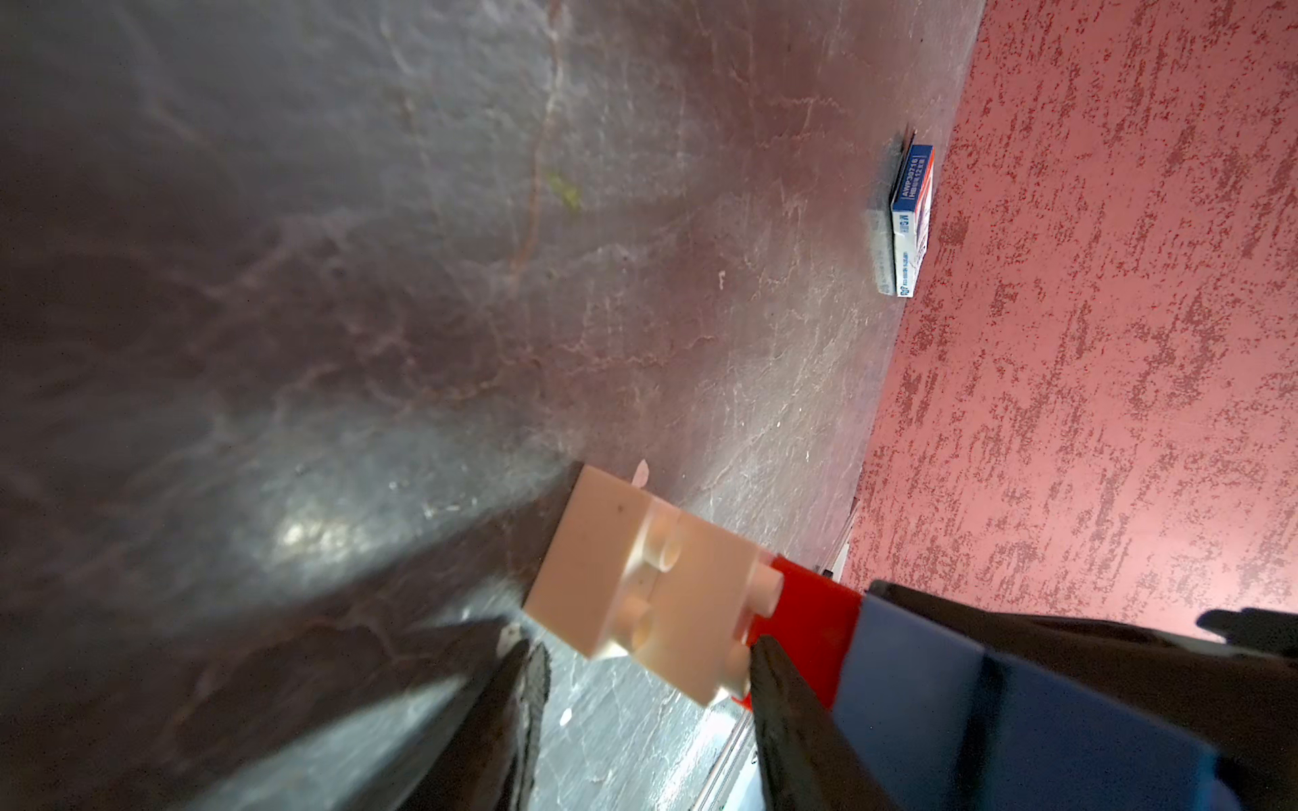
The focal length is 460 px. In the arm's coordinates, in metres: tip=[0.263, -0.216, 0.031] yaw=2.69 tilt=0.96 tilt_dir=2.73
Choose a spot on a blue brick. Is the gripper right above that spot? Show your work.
Blue brick: at (949, 702)
Where the gripper would land: (645, 661)
Offset right in the picture ~ 0.014 m
Offset up in the picture ~ 0.013 m (measured parallel to the ground, though from here the point appears below the landing spot)
Picture right, in the arm's axes = (cos(yaw), sin(yaw)) = (cos(2.69), sin(2.69)) = (-0.900, 0.436)
Picture up, in the arm's axes = (-sin(yaw), cos(yaw)) = (-0.436, -0.900)
Move = offset right * picture right + offset up * picture up = 0.014 * (-0.900, 0.436) + 0.013 * (-0.436, -0.900) = (-0.018, -0.006) m
Goal = tip + move = (0.263, -0.216) + (-0.018, -0.006) = (0.245, -0.222) m
Distance to move = sqrt((-0.018)**2 + (-0.006)**2) = 0.019 m
Lined up (within 0.02 m)? 0.019 < 0.02, so yes
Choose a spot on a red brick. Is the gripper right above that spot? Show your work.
Red brick: at (808, 630)
Where the gripper would land: (645, 661)
Offset right in the picture ~ 0.018 m
Offset up in the picture ~ 0.009 m
Picture right, in the arm's axes = (cos(yaw), sin(yaw)) = (cos(2.69), sin(2.69)) = (-0.900, 0.436)
Picture up, in the arm's axes = (-sin(yaw), cos(yaw)) = (-0.436, -0.900)
Move = offset right * picture right + offset up * picture up = 0.018 * (-0.900, 0.436) + 0.009 * (-0.436, -0.900) = (-0.020, 0.000) m
Goal = tip + move = (0.263, -0.216) + (-0.020, 0.000) = (0.243, -0.216) m
Distance to move = sqrt((-0.020)**2 + 0.000**2) = 0.02000 m
Lined up (within 0.02 m)? 0.02000 >= 0.02, so no
